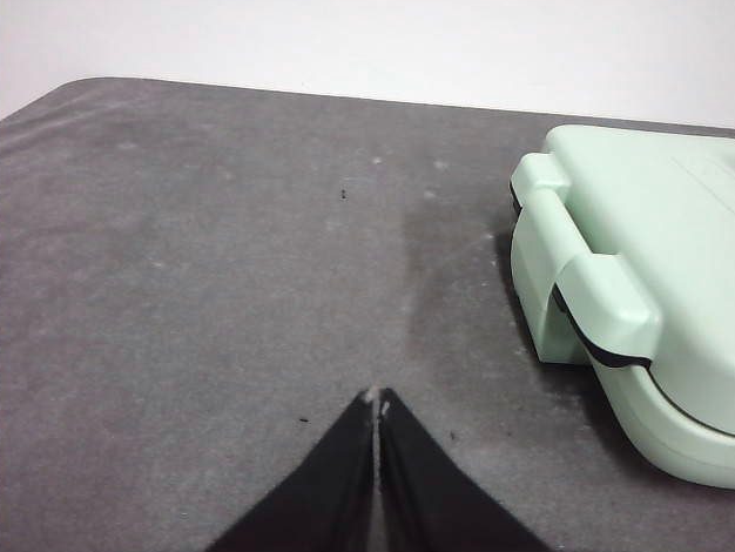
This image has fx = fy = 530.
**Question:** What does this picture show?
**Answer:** A pale green, rounded case-like object with a handle sits at the right of a dark grey surface, with a white background behind and dark gripper fingers at the bottom.

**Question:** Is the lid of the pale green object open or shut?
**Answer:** Shut

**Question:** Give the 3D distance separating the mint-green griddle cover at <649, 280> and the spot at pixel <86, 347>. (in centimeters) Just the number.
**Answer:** 27.9

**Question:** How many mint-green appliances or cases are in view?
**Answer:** One

